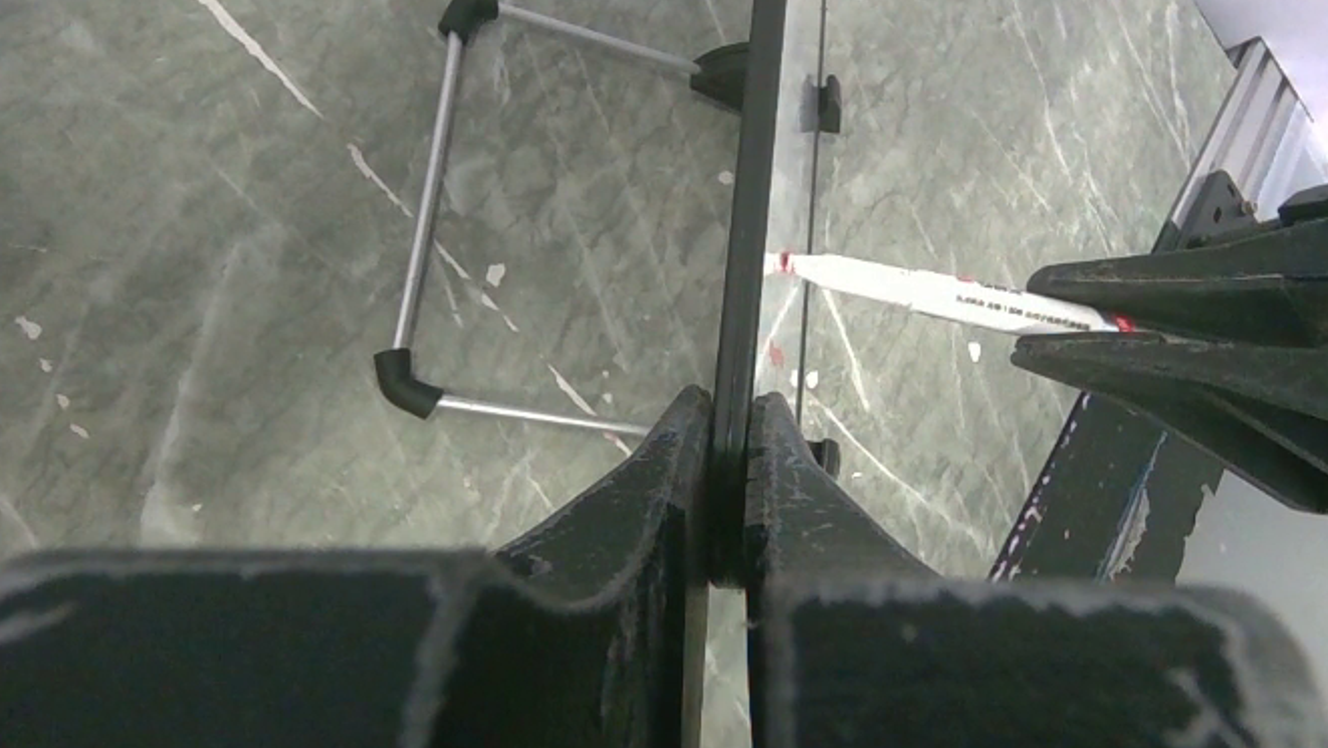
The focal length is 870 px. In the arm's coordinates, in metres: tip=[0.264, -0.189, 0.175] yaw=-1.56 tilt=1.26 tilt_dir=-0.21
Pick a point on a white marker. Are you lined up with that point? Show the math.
White marker: at (977, 304)
Where the gripper would land, going straight down: (461, 485)
Error right in the image ≈ 0.062 m
Error up in the image ≈ 0.030 m
Image right, in the arm's axes = (cos(yaw), sin(yaw)) = (cos(-1.56), sin(-1.56)) = (0.011, -1.000)
Image up, in the arm's axes = (-sin(yaw), cos(yaw)) = (1.000, 0.011)
Move = error right × image right + error up × image up = 0.062 × (0.011, -1.000) + 0.030 × (1.000, 0.011) = (0.031, -0.062) m
Target = tip + move = (0.264, -0.189) + (0.031, -0.062) = (0.295, -0.251) m
Distance to move = √(0.031² + (-0.062)²) = 0.069 m
Lined up (within 0.02 m)? 0.069 ≥ 0.02, so no
